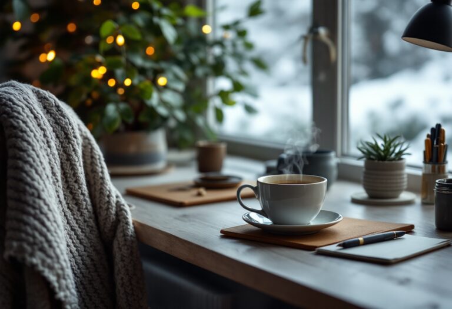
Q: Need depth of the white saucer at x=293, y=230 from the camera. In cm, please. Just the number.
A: 136.1
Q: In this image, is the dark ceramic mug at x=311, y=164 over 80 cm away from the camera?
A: Yes.
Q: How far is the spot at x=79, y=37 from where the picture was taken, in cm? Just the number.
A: 230.1
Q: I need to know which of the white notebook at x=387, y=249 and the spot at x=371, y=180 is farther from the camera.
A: spot at x=371, y=180
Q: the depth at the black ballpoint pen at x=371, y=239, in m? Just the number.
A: 1.323
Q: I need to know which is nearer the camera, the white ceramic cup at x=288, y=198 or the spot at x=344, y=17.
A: white ceramic cup at x=288, y=198
